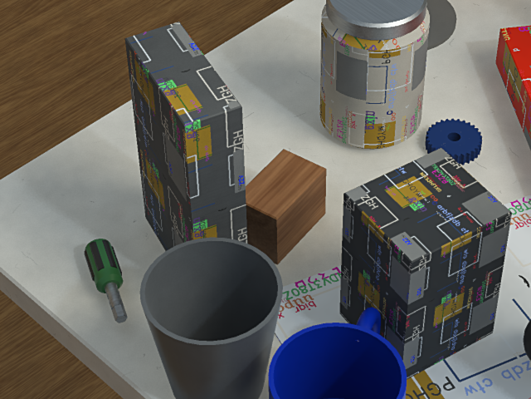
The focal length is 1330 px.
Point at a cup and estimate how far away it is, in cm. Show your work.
Location: (213, 308)
Edges: (146, 318), (277, 318)
Apparent size = 277 - 146 = 131 px
Actual size ~ 7.9 cm
Distance from the camera = focal length * actual size / apparent size = 1330 * 7.9 / 131 = 80.2 cm
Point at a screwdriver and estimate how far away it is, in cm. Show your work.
Location: (106, 274)
Edges: (96, 285), (121, 276)
Apparent size = sqrt((121 - 96)**2 + (285 - 276)**2) = 27 px
Actual size ~ 1.8 cm
Distance from the camera = focal length * actual size / apparent size = 1330 * 1.8 / 27 = 88.7 cm
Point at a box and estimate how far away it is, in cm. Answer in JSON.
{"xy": [424, 258], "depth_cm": 79.3}
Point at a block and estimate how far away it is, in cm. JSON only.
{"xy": [284, 204], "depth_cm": 92.5}
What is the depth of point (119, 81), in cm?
250.6
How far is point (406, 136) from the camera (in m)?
1.030
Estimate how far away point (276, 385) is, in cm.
80.5
